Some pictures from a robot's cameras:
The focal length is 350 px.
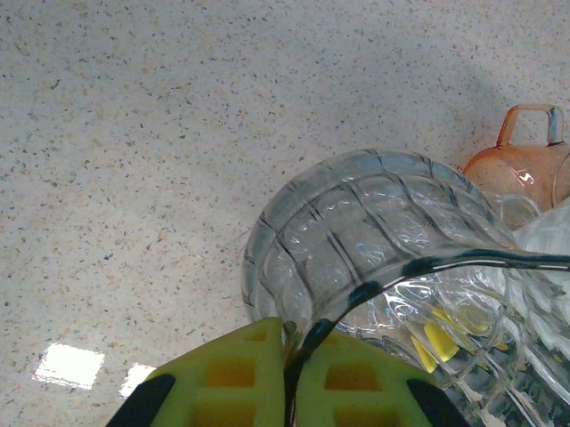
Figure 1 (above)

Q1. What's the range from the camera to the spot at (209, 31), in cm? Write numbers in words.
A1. Twenty-six centimetres

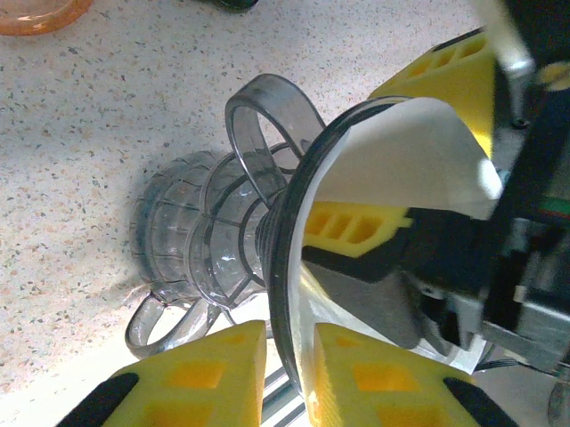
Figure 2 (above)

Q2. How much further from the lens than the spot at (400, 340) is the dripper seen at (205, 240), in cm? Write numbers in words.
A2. Four centimetres

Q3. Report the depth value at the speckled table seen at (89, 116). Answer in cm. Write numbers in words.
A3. Twenty-one centimetres

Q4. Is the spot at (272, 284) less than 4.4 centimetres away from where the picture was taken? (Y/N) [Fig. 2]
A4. N

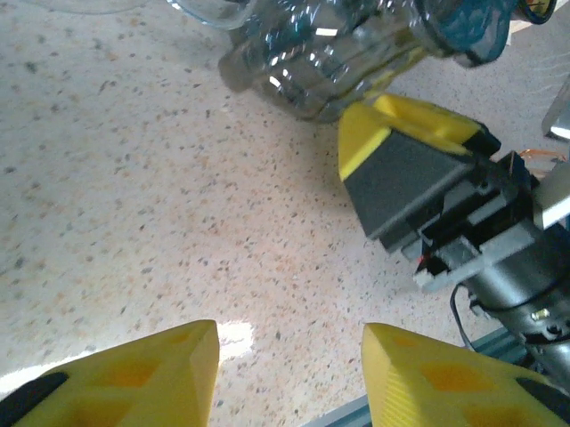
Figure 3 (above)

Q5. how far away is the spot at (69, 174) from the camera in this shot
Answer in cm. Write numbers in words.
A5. Fourteen centimetres

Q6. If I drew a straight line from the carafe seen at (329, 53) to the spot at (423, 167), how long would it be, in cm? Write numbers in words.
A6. Seven centimetres

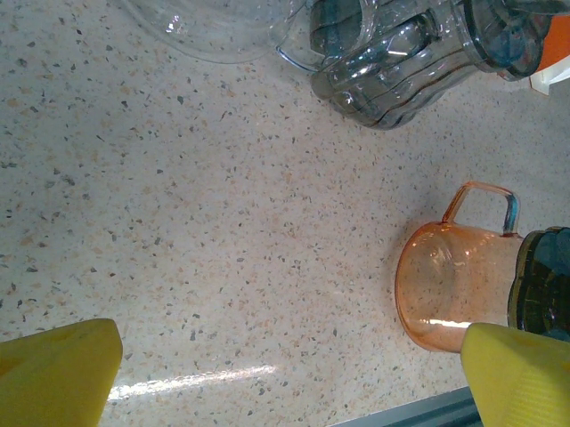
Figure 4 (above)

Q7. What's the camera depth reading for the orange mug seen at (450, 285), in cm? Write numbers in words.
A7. Twenty-five centimetres

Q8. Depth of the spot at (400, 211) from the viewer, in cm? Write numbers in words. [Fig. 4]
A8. Twenty-eight centimetres

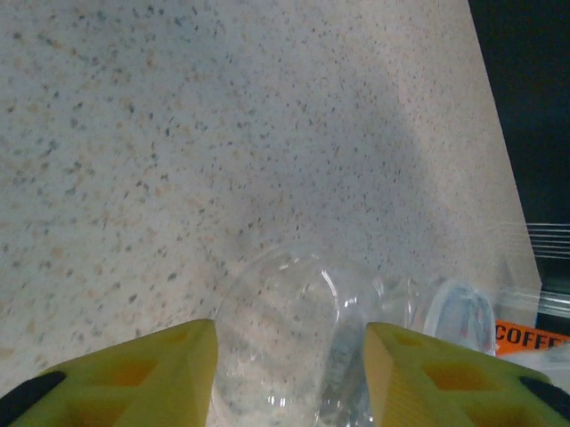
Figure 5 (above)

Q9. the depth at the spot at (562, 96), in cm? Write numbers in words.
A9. Forty-five centimetres

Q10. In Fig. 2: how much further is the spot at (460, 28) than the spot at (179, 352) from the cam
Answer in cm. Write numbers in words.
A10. Thirty-six centimetres

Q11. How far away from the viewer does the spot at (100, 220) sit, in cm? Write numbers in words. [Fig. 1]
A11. Twenty-three centimetres

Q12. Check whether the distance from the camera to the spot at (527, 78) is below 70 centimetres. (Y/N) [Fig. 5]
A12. Y

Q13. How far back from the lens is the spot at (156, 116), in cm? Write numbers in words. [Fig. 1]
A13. Twenty-five centimetres

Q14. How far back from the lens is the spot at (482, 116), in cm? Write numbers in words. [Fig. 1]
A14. Thirty-three centimetres

